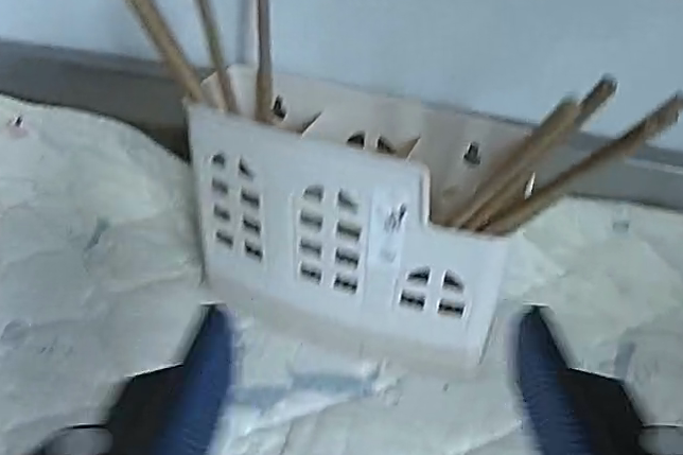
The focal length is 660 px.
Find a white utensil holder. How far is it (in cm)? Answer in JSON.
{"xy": [319, 237], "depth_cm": 36.1}
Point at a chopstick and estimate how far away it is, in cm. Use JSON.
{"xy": [673, 107], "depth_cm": 24.5}
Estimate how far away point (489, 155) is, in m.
0.370
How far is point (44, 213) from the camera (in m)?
0.483
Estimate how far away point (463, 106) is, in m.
0.439
